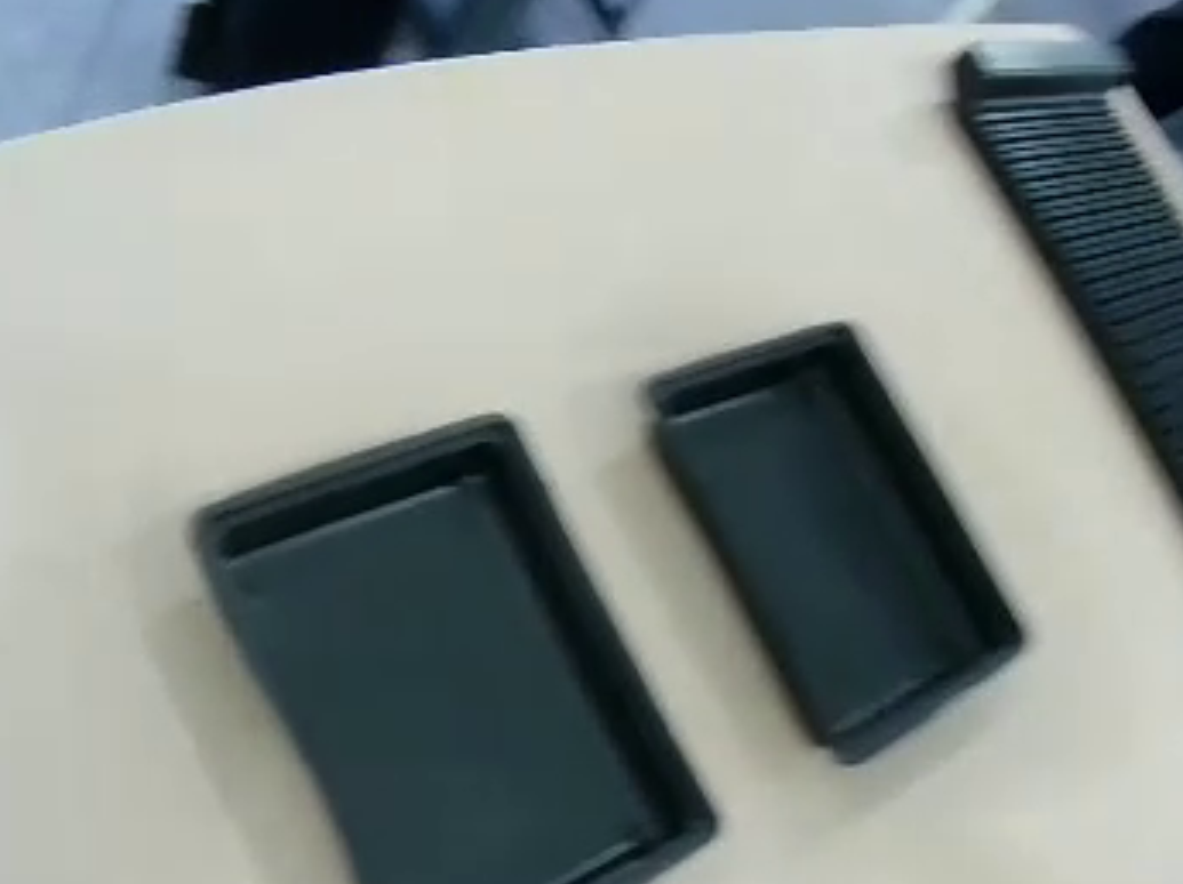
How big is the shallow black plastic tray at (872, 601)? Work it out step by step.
True size ≈ 18.9 cm
Opposite edges: (739, 350), (932, 713)
Size in pixels = √((932 - 739)² + (713 - 350)²) = 411 px
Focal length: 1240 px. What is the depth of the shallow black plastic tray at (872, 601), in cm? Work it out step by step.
Distance = focal length · true size / size in pixels = 1240 · 18.9 / 411 = 57.0 cm
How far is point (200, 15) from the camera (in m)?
1.359
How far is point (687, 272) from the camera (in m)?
0.600
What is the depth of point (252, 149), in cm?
48.7
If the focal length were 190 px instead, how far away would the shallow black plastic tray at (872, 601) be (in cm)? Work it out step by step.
Distance = focal length · true size / size in pixels = 190 · 18.9 / 411 = 8.7 cm
